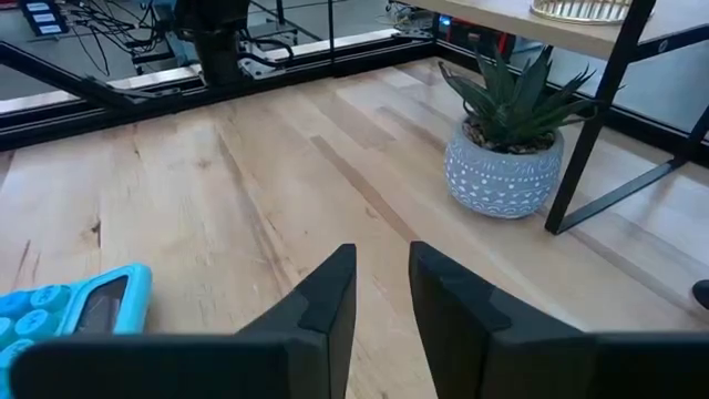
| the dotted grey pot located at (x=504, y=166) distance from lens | 265 millimeters |
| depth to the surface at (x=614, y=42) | 208 millimeters |
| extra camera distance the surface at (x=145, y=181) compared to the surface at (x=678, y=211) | 56 millimeters |
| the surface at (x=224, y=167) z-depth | 379 millimeters |
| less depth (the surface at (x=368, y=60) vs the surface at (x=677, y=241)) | the surface at (x=677, y=241) |
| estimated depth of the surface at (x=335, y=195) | 338 millimeters |
